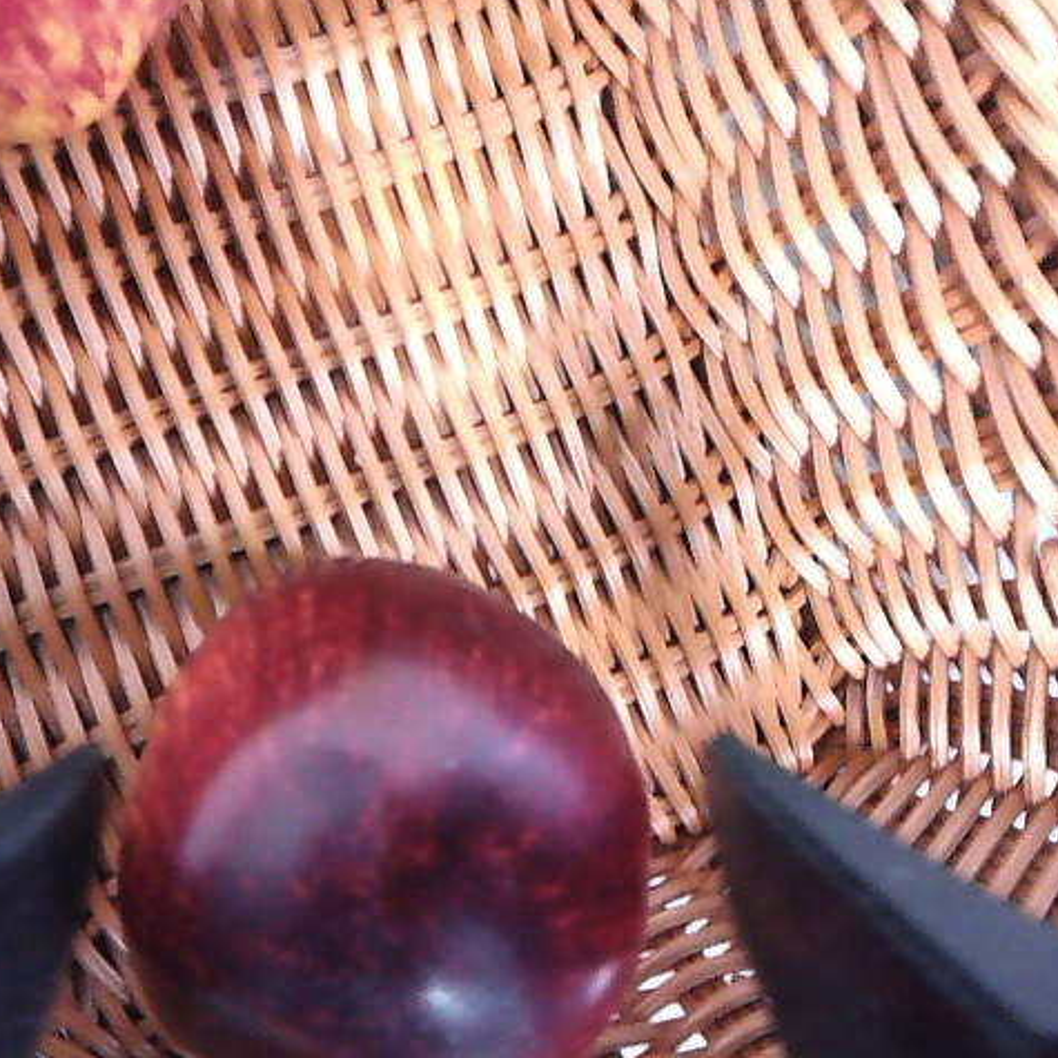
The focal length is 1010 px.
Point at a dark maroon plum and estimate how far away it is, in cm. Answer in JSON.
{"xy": [388, 829], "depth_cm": 9.6}
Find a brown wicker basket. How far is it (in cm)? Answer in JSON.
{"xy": [671, 312], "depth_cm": 16.4}
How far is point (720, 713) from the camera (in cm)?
16.5
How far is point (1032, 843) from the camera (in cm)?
13.6
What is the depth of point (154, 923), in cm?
9.9
